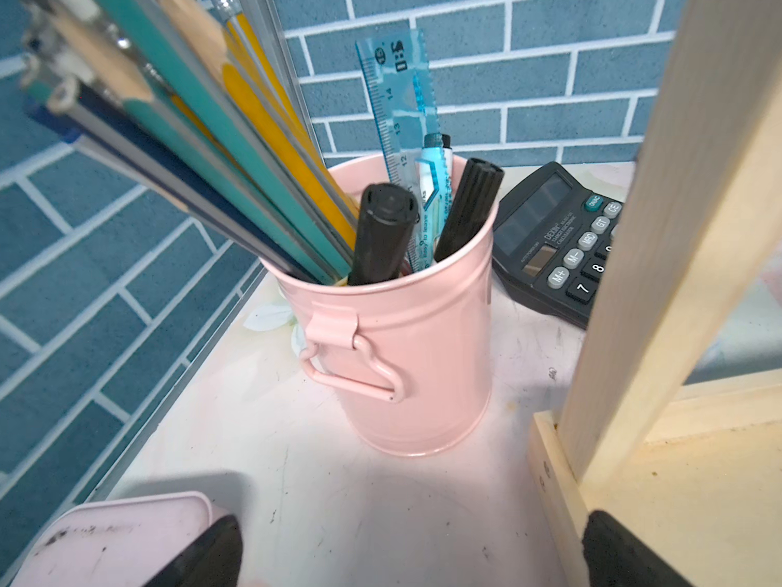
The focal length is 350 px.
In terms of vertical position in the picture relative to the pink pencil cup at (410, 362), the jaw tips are further down.
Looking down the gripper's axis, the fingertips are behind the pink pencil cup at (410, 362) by 5 cm.
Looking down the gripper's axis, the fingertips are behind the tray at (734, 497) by 4 cm.
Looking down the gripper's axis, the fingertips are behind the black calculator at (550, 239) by 18 cm.
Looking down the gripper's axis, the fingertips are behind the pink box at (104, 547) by 3 cm.
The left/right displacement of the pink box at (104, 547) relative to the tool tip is 14 cm to the left.
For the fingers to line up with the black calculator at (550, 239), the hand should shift 10 cm to the right.
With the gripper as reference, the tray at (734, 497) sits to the right.
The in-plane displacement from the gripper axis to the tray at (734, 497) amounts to 14 cm to the right and 4 cm down.
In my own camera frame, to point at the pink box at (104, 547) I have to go down.
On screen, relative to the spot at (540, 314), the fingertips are lower.
